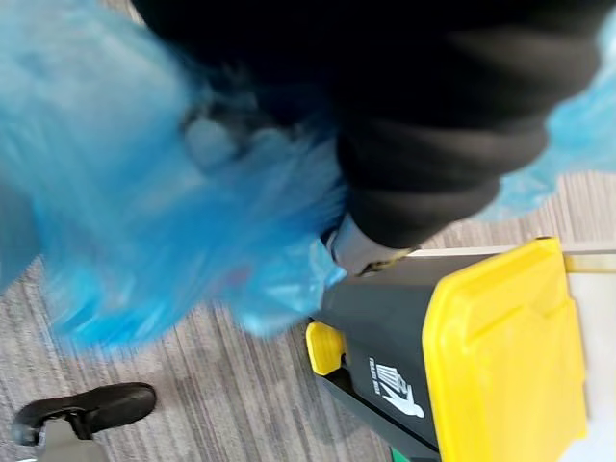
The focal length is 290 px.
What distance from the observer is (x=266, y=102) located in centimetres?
7.2

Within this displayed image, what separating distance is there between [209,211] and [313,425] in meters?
0.80

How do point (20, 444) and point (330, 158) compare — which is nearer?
point (330, 158)

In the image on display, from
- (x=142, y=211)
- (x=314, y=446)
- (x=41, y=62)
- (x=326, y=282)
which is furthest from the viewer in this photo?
(x=314, y=446)

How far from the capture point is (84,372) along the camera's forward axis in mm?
520

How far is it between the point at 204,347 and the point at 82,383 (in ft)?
0.68

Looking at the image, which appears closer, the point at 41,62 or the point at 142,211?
the point at 41,62

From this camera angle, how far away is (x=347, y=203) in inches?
3.17

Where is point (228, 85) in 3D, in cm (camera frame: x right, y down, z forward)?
(-2.1, -3.6, 6.9)

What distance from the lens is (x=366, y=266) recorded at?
9.7cm

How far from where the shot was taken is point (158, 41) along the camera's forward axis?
0.06 meters

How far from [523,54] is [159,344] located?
2.223ft

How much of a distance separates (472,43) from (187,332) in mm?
667

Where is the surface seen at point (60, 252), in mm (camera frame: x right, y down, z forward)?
(-73, 4, 82)

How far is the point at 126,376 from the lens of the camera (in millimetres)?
549

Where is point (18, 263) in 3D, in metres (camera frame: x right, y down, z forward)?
(-0.084, 0.007, 0.080)

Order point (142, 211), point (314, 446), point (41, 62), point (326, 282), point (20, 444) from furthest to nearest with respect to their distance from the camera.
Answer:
point (314, 446) → point (20, 444) → point (326, 282) → point (142, 211) → point (41, 62)

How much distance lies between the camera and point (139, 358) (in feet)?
1.83

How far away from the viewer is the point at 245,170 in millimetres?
79

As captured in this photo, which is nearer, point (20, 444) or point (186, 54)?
point (186, 54)

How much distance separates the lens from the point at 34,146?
67 millimetres

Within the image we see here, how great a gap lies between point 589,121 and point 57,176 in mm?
132

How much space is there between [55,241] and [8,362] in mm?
619
